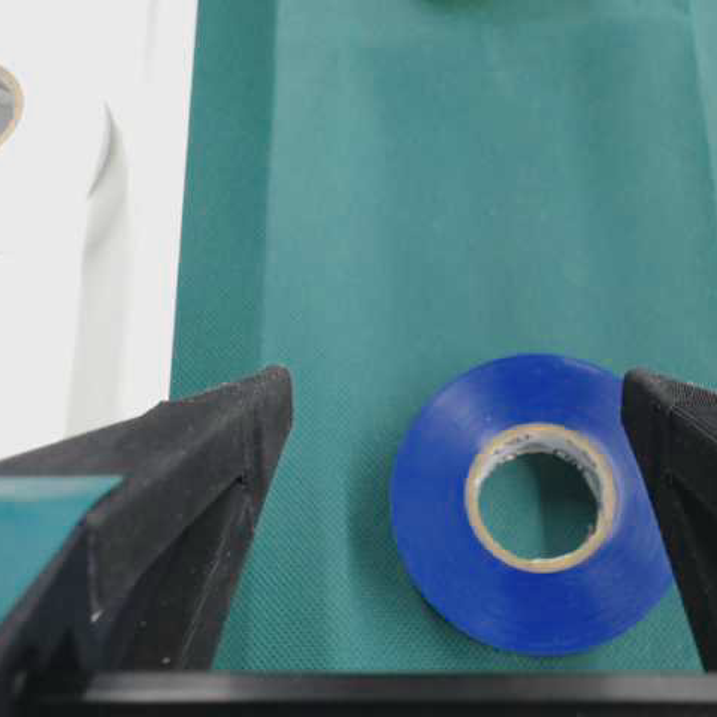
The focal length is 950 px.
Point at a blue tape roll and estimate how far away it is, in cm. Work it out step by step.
Location: (520, 404)
Endpoints: (483, 365), (558, 653)
Size in the image = sqrt((558 - 483)^2 + (653 - 365)^2) = 298 px
Physical size ≈ 7.3 cm
Distance = focal length * physical size / size in the image = 950 * 7.3 / 298 = 23.3 cm
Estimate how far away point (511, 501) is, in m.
0.252
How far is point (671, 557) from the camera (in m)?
0.143
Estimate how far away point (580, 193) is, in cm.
28.5
